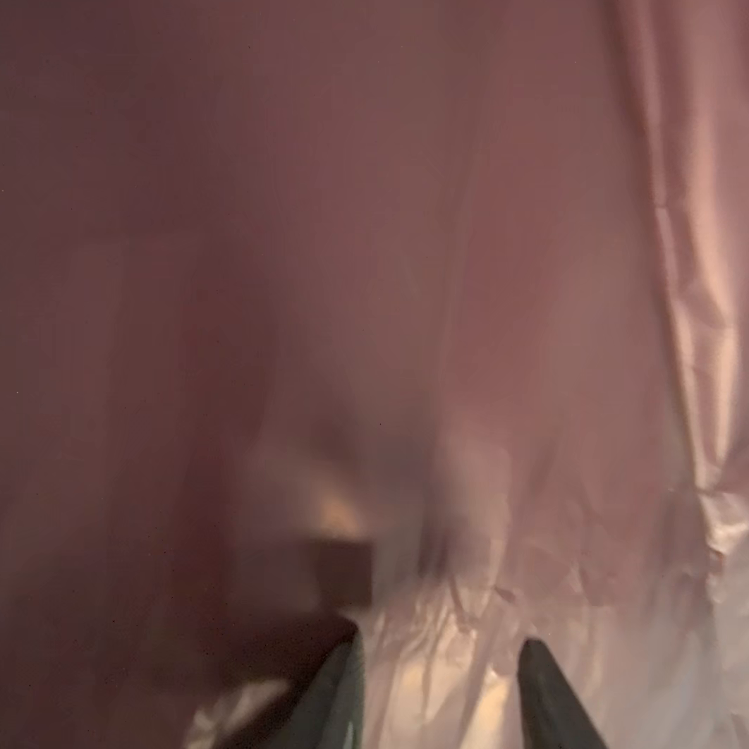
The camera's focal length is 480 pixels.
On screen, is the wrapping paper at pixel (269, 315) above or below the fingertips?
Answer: above
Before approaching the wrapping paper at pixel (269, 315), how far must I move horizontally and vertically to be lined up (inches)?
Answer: 1.0 in left / 2.5 in up
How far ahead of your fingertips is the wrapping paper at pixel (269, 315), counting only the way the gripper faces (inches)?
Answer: ~0.6 in
